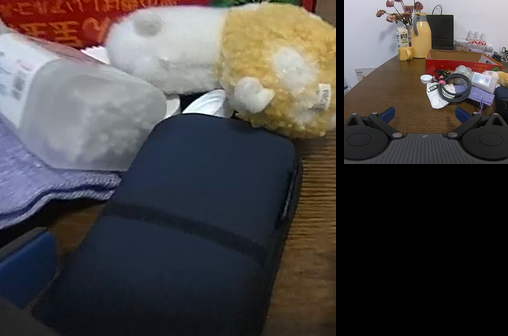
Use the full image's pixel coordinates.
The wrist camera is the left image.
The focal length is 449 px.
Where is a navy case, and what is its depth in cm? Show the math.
Location: (191, 228)
Edge pixels: (96, 219), (278, 267)
Size in pixels = √((278 - 96)² + (267 - 219)²) = 188 px
True size ≈ 6.8 cm
Distance from the camera = focal length · true size / size in pixels = 449 · 6.8 / 188 = 16.2 cm
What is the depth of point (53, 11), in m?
0.27
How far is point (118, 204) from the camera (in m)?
0.16
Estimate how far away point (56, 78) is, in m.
0.17
